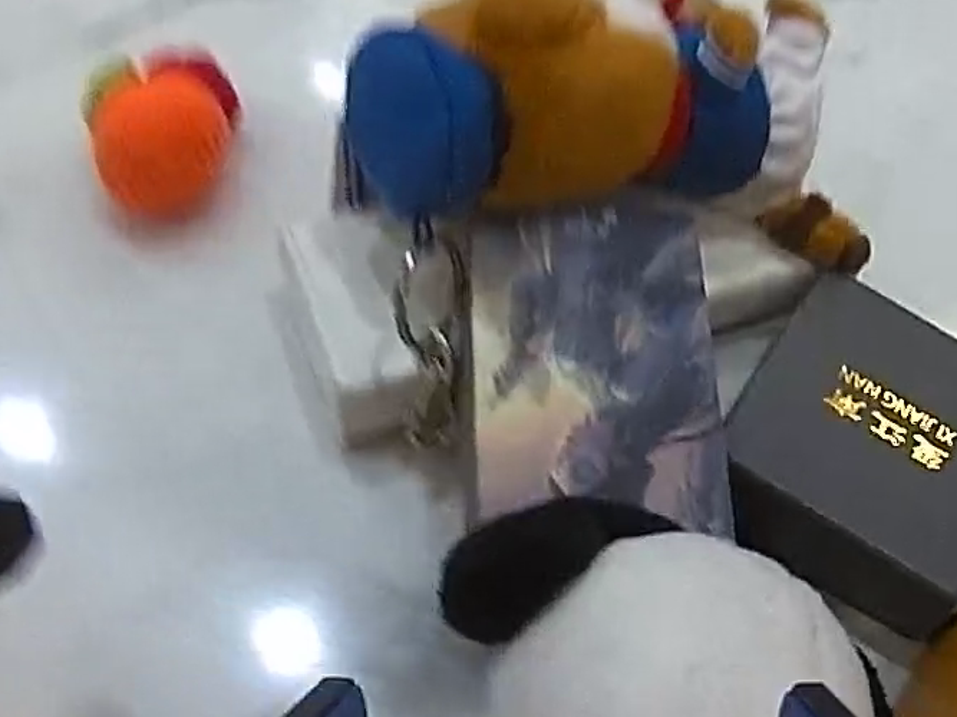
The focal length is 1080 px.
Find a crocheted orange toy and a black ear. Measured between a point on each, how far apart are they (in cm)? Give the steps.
Crocheted orange toy: pixel (167, 112), depth ≈ 27.6 cm
Black ear: pixel (510, 571), depth ≈ 18.9 cm
Offset in the image plane ≈ 15.5 cm
Depth offset = 27.6 − 18.9 = 8.7 cm
Total distance = √(offset in the image plane² + depth offset²) = √(15.5² + 8.7²) = 17.8 cm
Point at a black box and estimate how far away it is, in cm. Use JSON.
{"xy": [877, 442], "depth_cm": 25.5}
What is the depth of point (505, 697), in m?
0.18
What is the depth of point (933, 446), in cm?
25.7
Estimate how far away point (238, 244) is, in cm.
30.1
